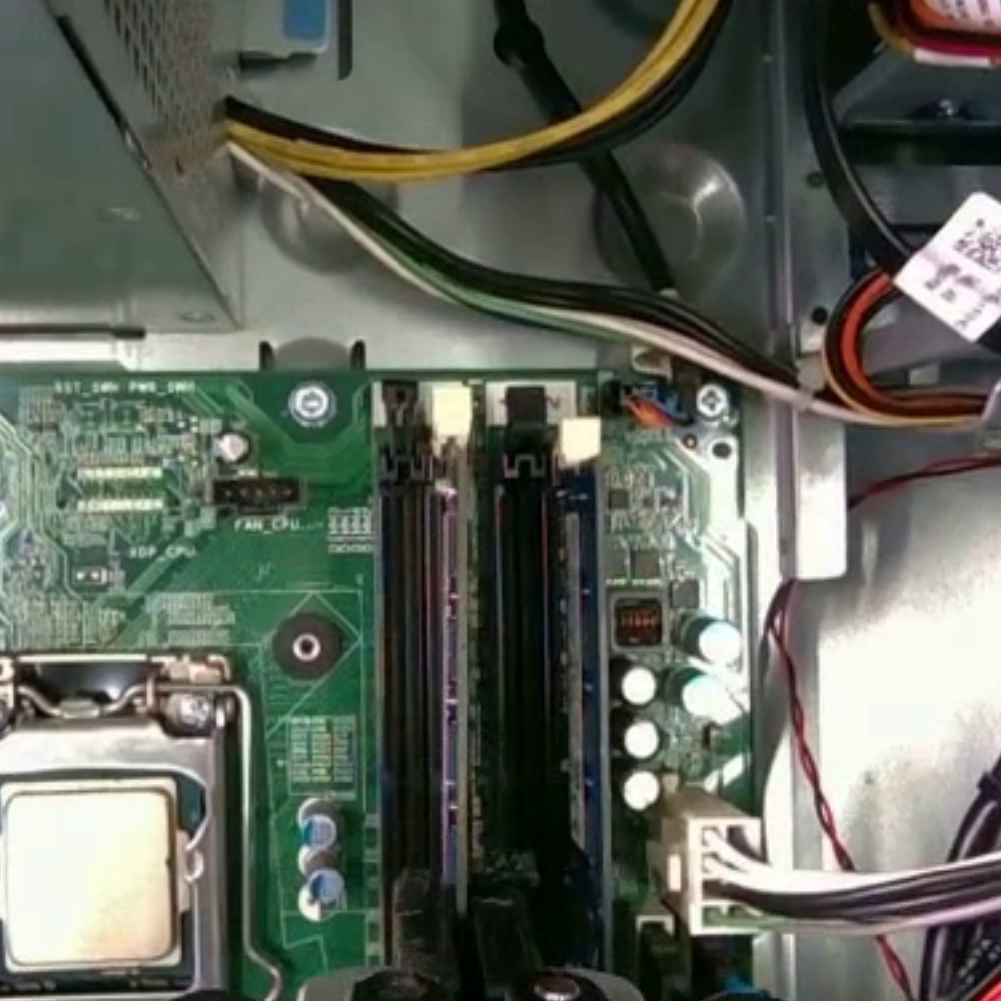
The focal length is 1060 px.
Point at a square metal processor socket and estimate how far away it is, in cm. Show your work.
Location: (86, 892)
Endpoints: (81, 781), (92, 971)
Apparent size = sqrt((92 - 81)**2 + (971 - 781)**2) = 190 px
Physical size ~ 3.3 cm
Distance = focal length * physical size / apparent size = 1060 * 3.3 / 190 = 18.4 cm
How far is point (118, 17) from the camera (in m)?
0.09
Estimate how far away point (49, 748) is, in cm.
18.3
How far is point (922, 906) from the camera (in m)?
0.15
